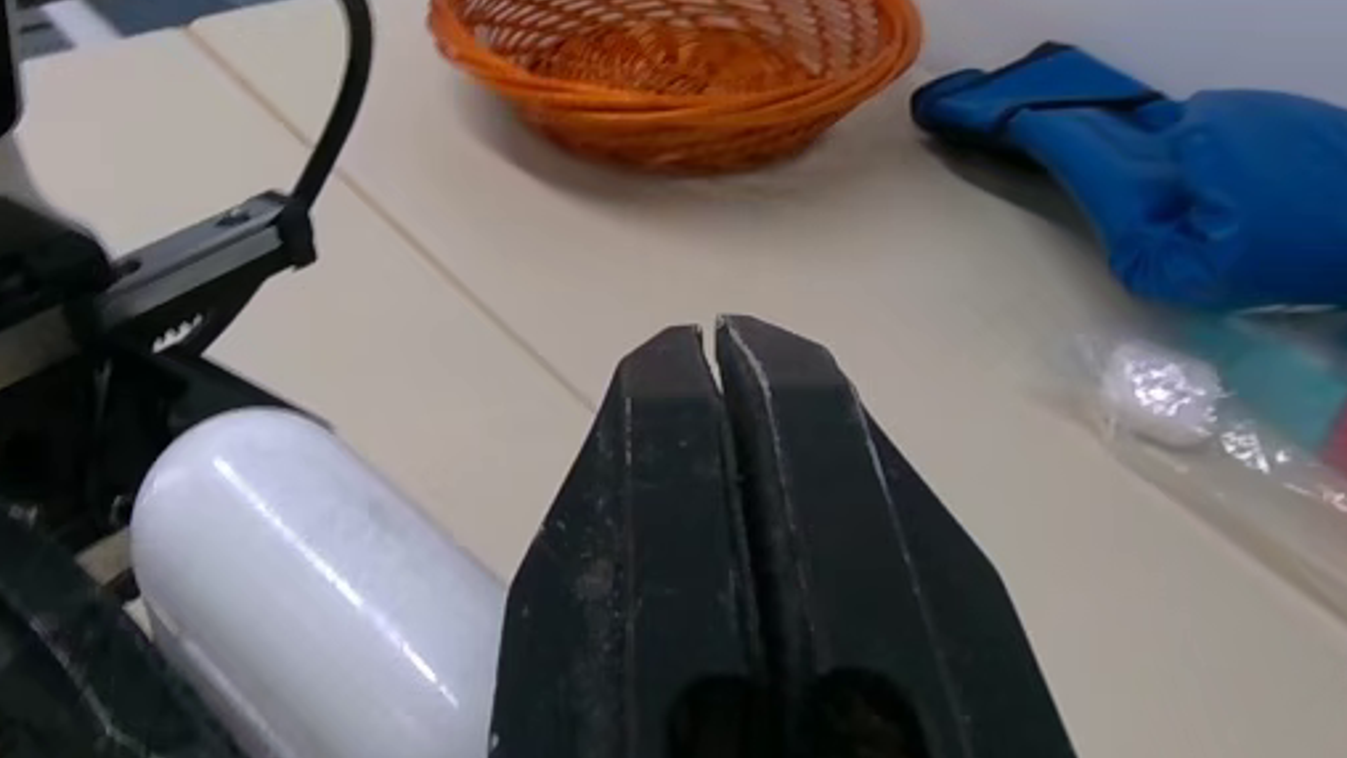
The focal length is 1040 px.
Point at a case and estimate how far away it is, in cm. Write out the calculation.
Location: (322, 632)
Edge pixels: (244, 748), (439, 528)
Size in the image = sqrt((439 - 244)**2 + (748 - 528)**2) = 294 px
Real size ~ 2.6 cm
Depth = focal length * real size / size in the image = 1040 * 2.6 / 294 = 9.2 cm
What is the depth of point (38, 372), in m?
0.160
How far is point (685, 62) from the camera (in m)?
0.680
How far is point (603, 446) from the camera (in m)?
0.074
